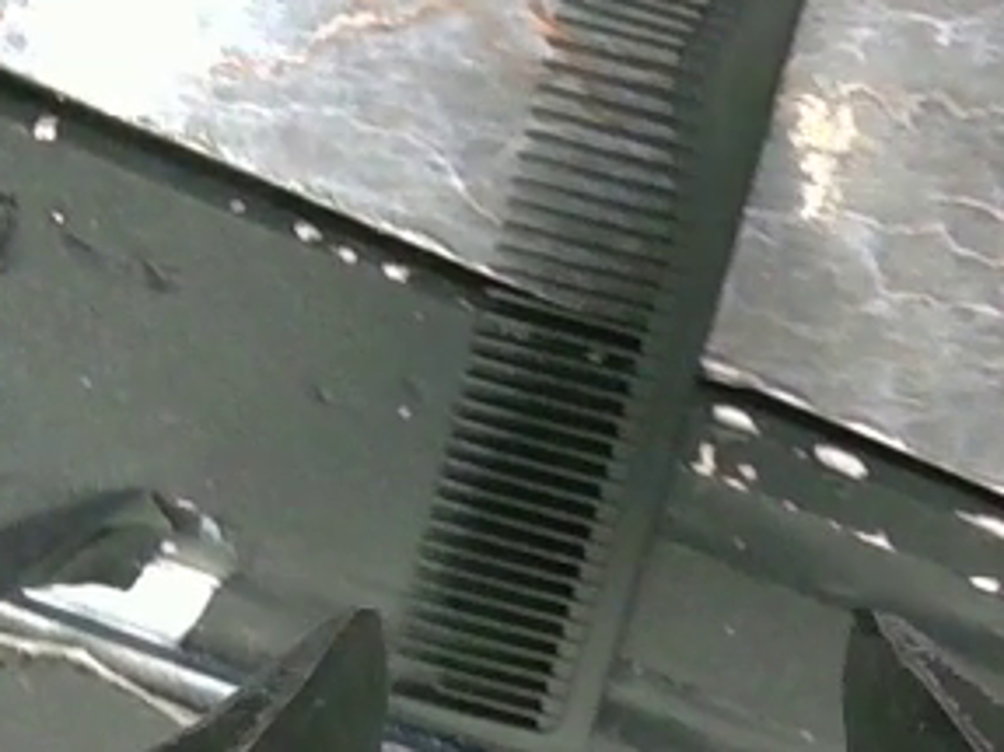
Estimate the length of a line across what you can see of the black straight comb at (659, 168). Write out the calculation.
Real size ≈ 2.8 cm
Edge pixels: (526, 133), (746, 192)
Size in pixels = √((746 - 526)² + (192 - 133)²) = 228 px
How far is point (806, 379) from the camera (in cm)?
17.6
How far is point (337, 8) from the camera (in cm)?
16.0
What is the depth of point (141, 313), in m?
0.169
